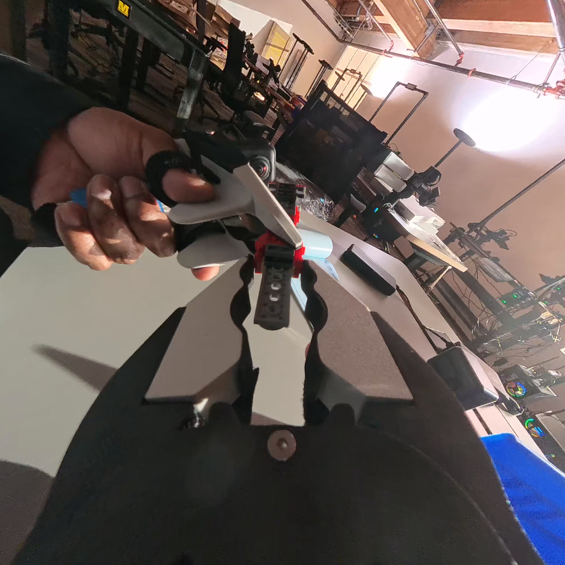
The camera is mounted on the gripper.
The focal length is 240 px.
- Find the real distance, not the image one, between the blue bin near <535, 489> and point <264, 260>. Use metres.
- My estimate is 0.286 metres.
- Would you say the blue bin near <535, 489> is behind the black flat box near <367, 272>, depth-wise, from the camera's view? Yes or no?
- no
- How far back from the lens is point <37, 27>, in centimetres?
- Roughly 168.7 centimetres.
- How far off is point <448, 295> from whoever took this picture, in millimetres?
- Its depth is about 3013 millimetres.
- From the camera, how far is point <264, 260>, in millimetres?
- 132 millimetres, roughly.
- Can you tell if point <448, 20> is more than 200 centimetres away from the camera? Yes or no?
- yes
